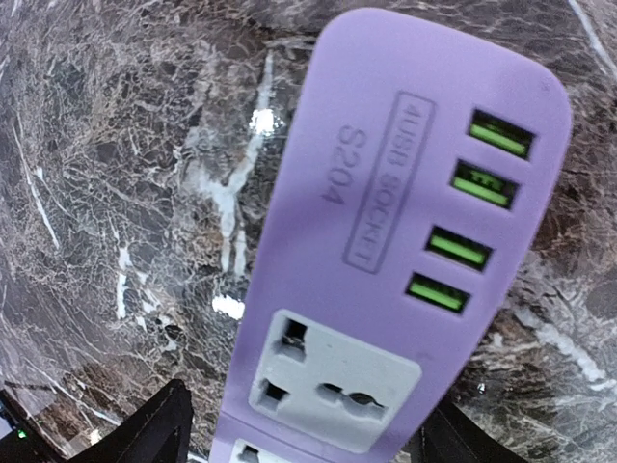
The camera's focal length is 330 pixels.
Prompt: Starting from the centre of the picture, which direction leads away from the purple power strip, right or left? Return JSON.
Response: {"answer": "left"}

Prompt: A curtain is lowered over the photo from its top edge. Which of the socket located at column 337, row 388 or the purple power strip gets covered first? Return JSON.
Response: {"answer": "the purple power strip"}

